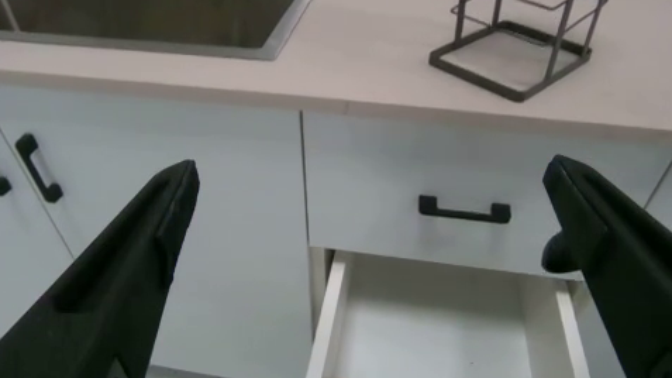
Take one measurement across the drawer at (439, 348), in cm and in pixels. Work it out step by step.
Real span ≈ 32.2 cm
Opposite edges: (316, 333), (587, 368)
Apparent span = √((587 - 316)² + (368 - 333)²) = 273 px
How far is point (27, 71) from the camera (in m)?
0.483
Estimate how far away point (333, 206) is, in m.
0.556
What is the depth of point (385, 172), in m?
0.512
